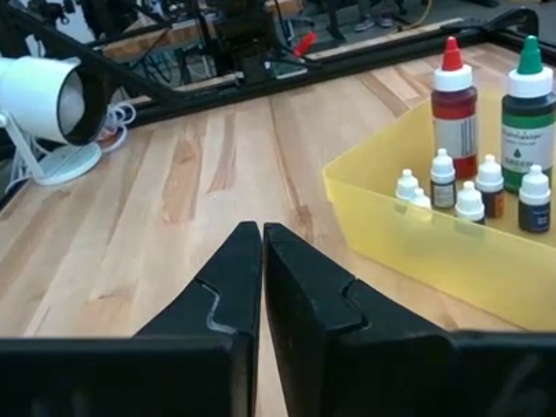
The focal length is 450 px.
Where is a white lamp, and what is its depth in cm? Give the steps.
Position in the image: (30, 96)
Edge pixels: (2, 57), (93, 164)
Apparent span = sqrt((93 - 2)^2 + (164 - 57)^2) = 140 px
Real span ≈ 18.3 cm
Depth = focal length * real span / apparent span = 450 * 18.3 / 140 = 58.8 cm
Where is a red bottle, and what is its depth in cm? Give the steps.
Position in the image: (455, 95)
Edge pixels: (433, 108), (475, 108)
Apparent span = 475 - 433 = 42 px
Real span ≈ 3.2 cm
Depth = focal length * real span / apparent span = 450 * 3.2 / 42 = 34.3 cm
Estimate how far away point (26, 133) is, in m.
0.583
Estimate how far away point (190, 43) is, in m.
1.661
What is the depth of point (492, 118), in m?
0.387
